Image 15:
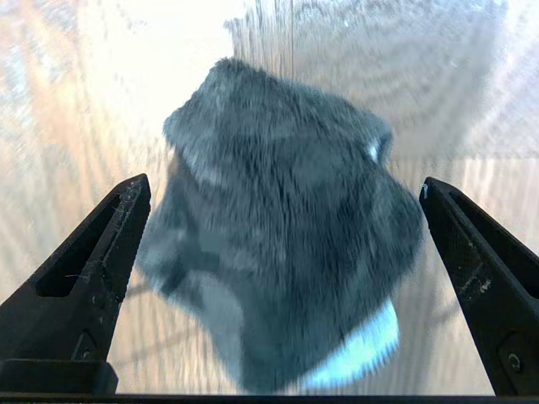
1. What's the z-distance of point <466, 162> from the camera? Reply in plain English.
The z-distance from the camera to point <466, 162> is 7 in.
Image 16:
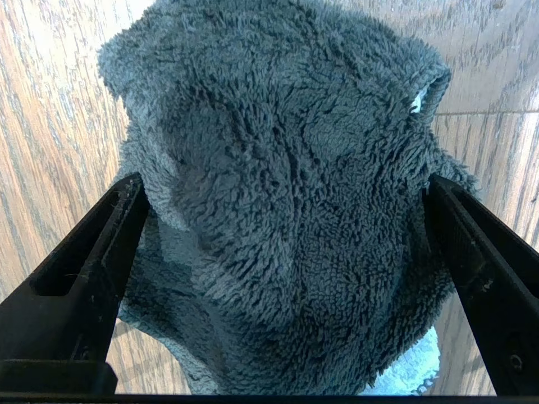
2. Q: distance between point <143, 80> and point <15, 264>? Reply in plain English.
Point <143, 80> and point <15, 264> are 4 in apart.
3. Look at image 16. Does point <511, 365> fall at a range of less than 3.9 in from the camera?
Yes.
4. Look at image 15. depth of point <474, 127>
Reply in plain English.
Seen from the camera, point <474, 127> lies at a depth of 7 in.
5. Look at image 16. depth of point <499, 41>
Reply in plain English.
Point <499, 41> has a depth from the camera of 4 in.
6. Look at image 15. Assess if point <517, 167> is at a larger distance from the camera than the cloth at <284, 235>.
Yes.
